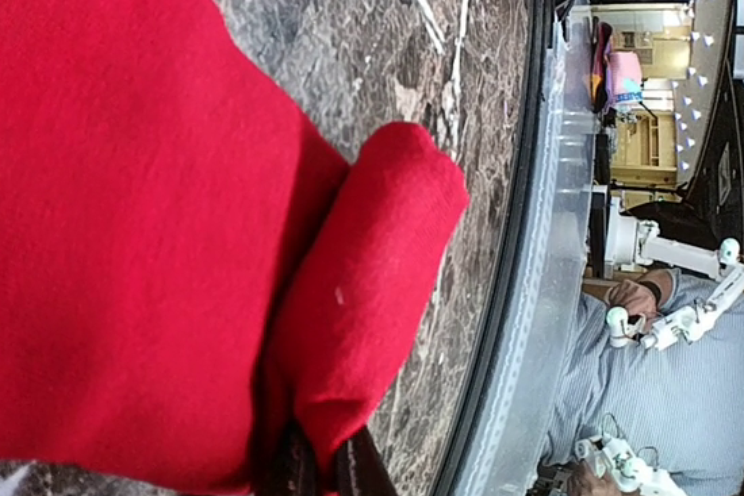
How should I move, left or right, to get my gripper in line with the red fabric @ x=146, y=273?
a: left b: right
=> a
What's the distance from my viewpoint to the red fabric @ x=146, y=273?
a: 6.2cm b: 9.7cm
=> a
